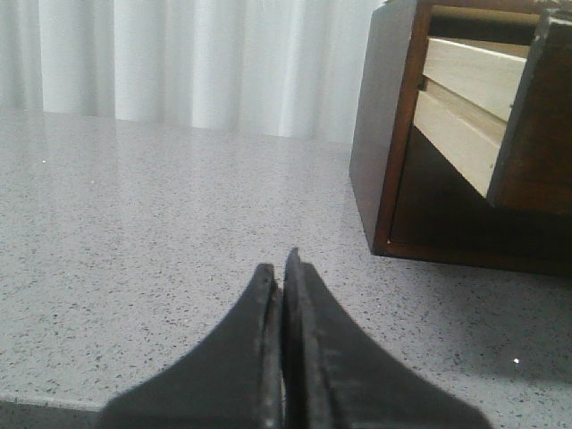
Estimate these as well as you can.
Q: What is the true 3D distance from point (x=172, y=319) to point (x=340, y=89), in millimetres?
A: 593 millimetres
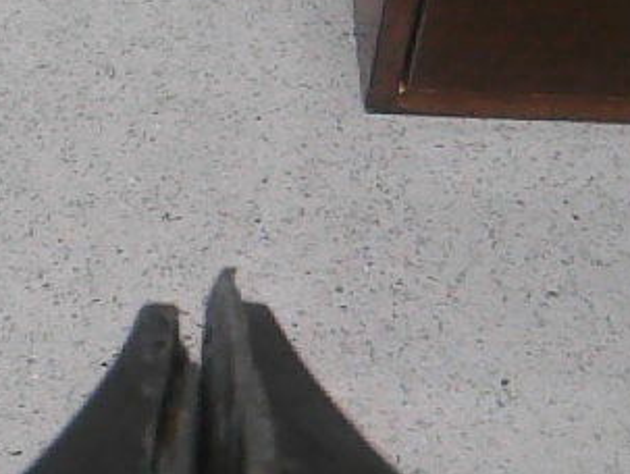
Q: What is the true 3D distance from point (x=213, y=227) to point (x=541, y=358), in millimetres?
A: 119 millimetres
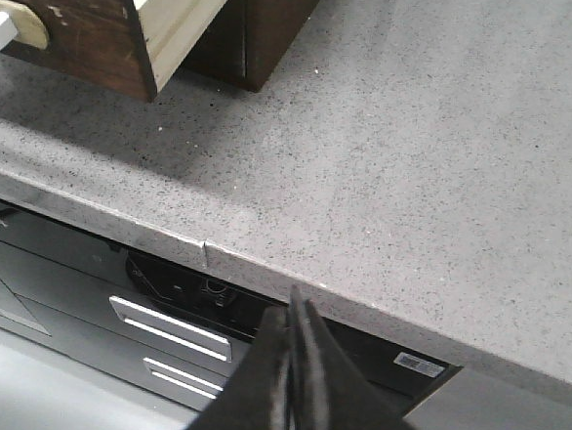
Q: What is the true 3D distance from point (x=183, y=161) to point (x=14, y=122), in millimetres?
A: 154 millimetres
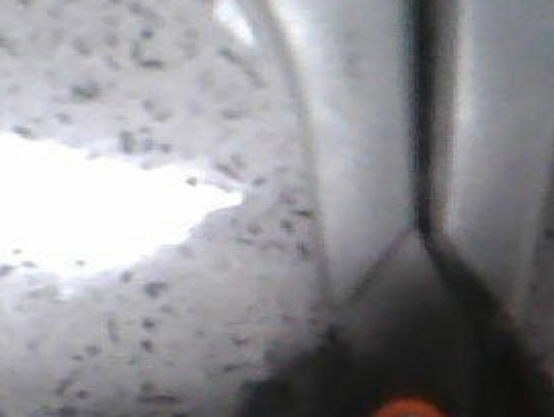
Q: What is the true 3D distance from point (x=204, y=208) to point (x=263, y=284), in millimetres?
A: 12 millimetres
